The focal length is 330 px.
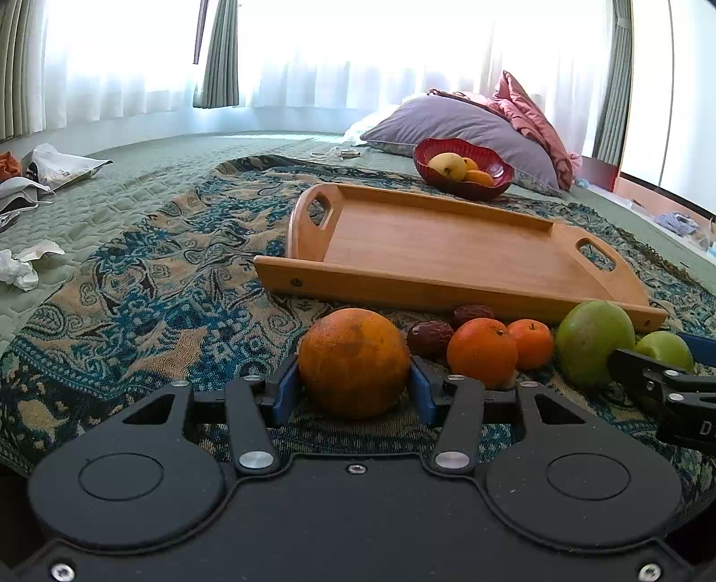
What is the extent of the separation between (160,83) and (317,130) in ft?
2.851

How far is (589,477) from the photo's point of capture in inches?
1.78

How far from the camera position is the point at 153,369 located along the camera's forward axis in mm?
142

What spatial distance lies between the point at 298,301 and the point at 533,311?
17.2cm

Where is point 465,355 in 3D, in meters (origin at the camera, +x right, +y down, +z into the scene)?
(0.057, 0.038, 0.165)

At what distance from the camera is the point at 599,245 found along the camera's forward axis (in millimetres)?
333

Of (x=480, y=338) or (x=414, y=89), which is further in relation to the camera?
(x=414, y=89)

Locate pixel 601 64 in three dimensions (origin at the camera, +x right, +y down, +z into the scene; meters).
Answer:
(1.417, -1.263, 1.215)

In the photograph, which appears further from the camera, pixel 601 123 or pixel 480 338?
pixel 601 123

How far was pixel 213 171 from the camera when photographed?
21.15 inches

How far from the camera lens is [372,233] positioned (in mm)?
340

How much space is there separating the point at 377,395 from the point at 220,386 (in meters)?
0.081

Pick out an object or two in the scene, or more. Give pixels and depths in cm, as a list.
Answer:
- orange (354, 362): 12.6 cm
- blanket (148, 291): 21.3 cm

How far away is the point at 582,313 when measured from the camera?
0.575ft

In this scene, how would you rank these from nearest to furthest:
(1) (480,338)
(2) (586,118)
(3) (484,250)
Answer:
1. (1) (480,338)
2. (3) (484,250)
3. (2) (586,118)

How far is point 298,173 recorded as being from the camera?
0.588m

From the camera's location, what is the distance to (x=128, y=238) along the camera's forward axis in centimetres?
27.6

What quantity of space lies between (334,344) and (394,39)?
178.8cm
